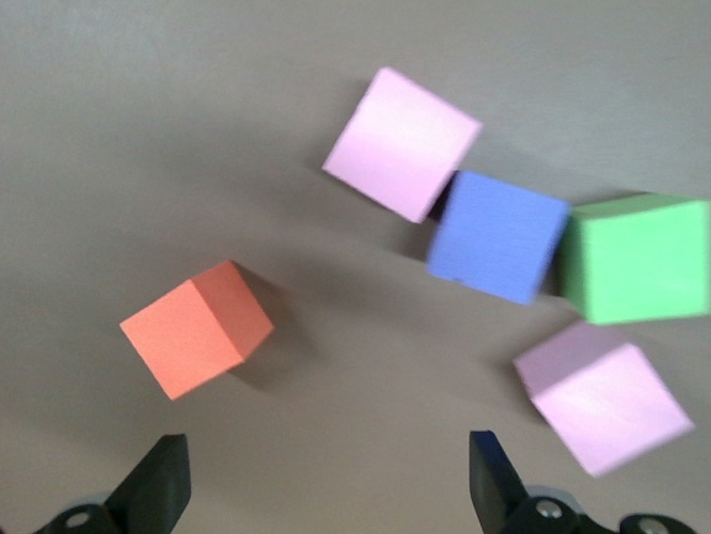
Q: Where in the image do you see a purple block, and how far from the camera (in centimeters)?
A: [403, 147], 25.4 centimetres
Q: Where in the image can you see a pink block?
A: [604, 391]
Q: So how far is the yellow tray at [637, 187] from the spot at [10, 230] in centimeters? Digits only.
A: Yellow tray not found
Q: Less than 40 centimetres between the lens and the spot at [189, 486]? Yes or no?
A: Yes
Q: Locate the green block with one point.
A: [638, 258]
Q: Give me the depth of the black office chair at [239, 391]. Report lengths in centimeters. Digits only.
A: Not in frame
